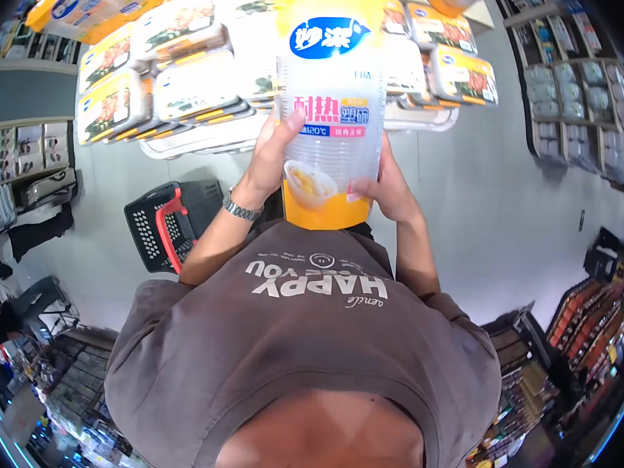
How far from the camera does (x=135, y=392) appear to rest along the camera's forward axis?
0.128 metres

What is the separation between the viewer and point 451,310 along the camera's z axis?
12.03 inches

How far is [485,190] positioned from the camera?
1.873 m

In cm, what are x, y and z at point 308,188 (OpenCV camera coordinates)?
(-0.3, -4.9, 25.7)

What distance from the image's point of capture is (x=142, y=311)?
0.258 meters

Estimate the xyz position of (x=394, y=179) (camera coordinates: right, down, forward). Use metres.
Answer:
(0.103, -0.069, 0.283)

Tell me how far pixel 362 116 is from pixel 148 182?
2072 millimetres

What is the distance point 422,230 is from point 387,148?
0.129m

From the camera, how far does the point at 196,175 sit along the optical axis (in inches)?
59.22

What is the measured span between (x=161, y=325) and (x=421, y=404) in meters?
0.245

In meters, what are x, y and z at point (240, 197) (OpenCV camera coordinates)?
(-0.093, -0.048, 0.298)

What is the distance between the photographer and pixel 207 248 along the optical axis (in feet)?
1.132

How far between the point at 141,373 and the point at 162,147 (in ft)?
2.308

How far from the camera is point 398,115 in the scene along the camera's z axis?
0.613 m

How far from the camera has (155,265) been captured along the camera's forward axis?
45.70 inches

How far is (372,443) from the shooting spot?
0.118m

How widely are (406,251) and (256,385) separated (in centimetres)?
30.6

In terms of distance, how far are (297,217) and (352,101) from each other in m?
0.149
